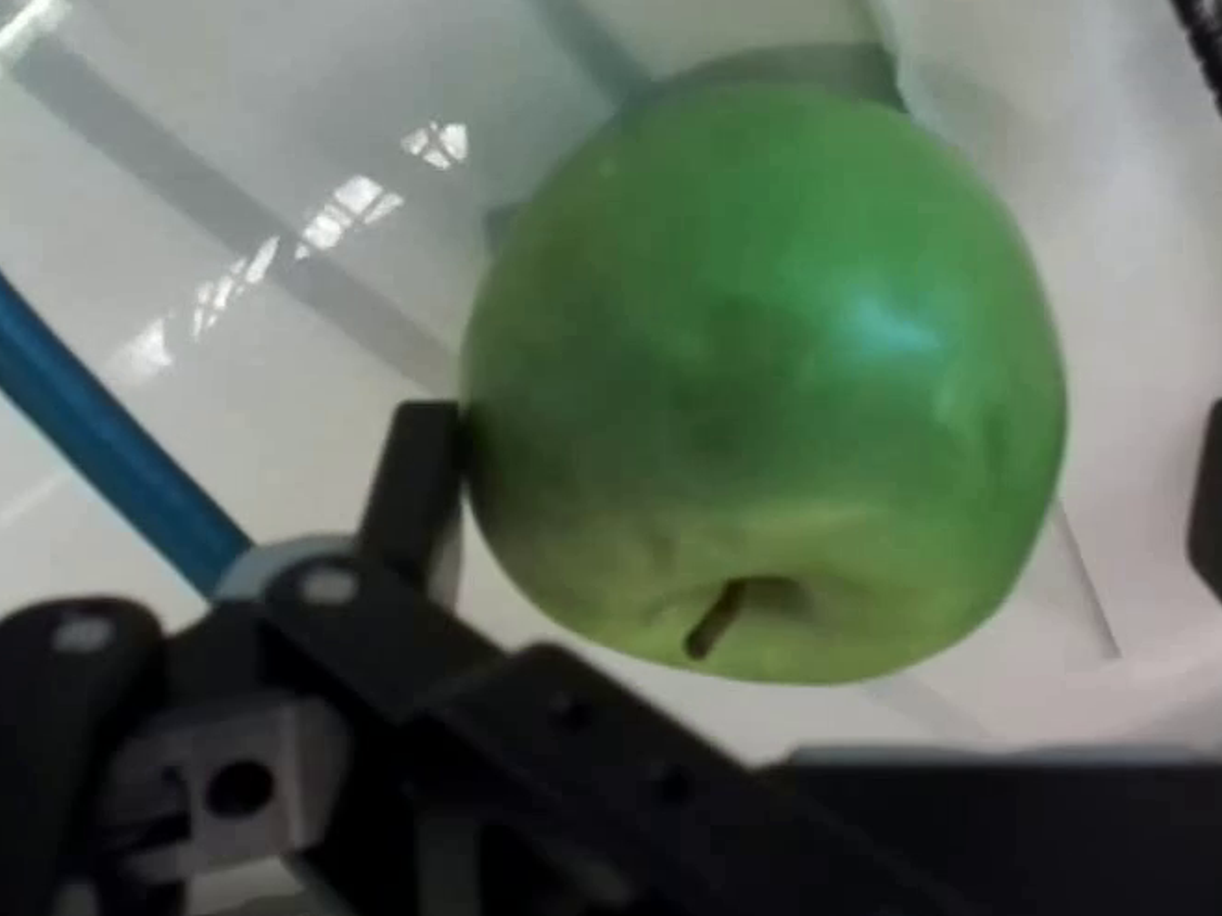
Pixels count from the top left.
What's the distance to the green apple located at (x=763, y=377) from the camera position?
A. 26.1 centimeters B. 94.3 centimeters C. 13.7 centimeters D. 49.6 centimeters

C

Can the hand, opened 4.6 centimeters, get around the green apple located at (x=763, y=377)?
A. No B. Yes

A

